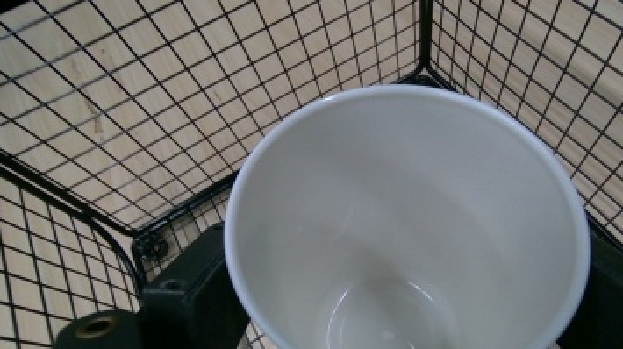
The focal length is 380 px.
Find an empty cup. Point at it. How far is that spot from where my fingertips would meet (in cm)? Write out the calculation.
Where the fingertips would meet: pixel (384, 232), depth ≈ 11.2 cm
Empty cup: pixel (404, 237), depth ≈ 11.4 cm
Ahead = object depth - fingertip depth = 11.4 - 11.2 = 0.2 cm
Right of the fingertips ≈ 0.6 cm
Down from the fingertips ≈ 0.2 cm
Distance = sqrt(ahead^2 + right^2 + down^2) = sqrt(0.2^2 + 0.6^2 + 0.2^2) = 0.7 cm
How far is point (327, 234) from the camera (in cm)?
10.2
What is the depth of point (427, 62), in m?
0.232
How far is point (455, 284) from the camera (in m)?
0.112
